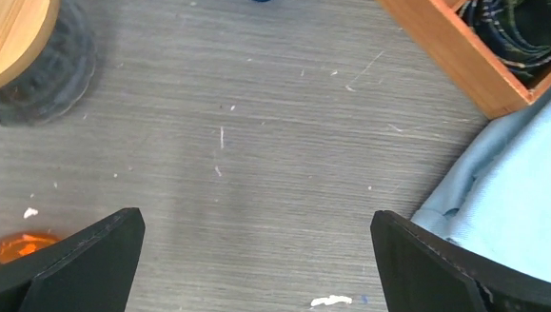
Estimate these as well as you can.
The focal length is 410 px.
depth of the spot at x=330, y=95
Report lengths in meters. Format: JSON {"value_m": 0.333}
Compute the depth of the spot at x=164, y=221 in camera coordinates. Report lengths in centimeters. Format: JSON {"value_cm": 30.6}
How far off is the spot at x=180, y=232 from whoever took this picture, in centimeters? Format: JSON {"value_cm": 30.6}
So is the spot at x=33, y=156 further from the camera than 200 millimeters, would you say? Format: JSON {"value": true}
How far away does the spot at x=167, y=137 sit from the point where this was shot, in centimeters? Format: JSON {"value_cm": 31.5}
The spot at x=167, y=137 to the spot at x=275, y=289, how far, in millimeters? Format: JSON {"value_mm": 142}
